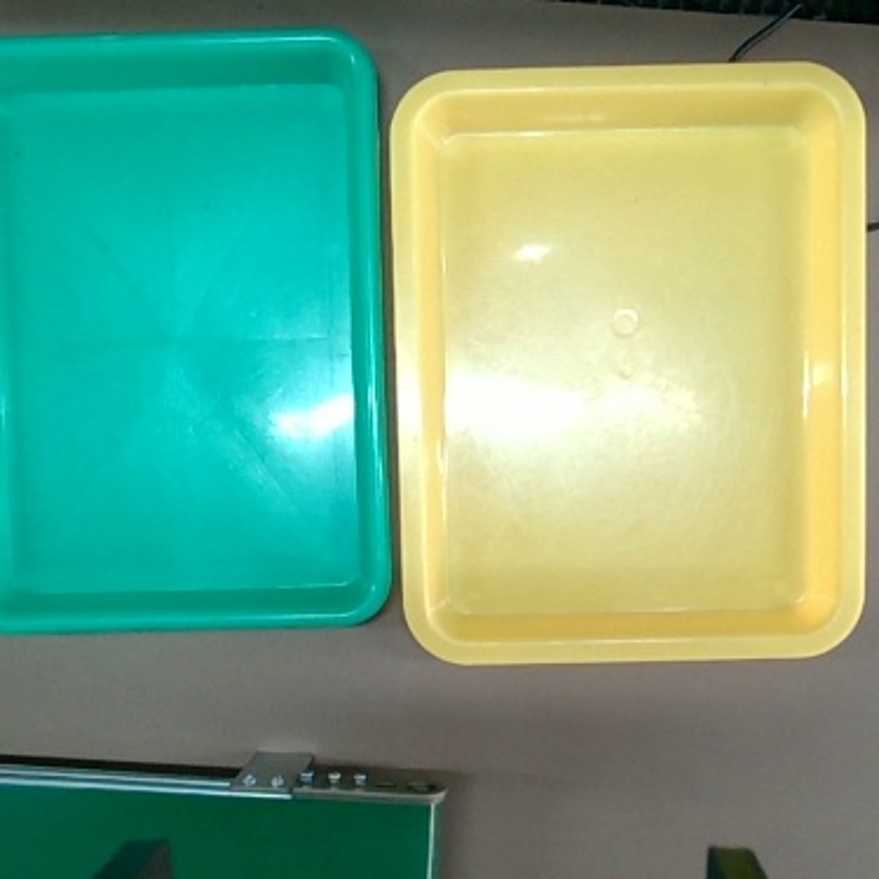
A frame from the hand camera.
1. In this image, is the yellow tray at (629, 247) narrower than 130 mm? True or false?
False
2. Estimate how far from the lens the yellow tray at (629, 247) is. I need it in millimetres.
533 mm
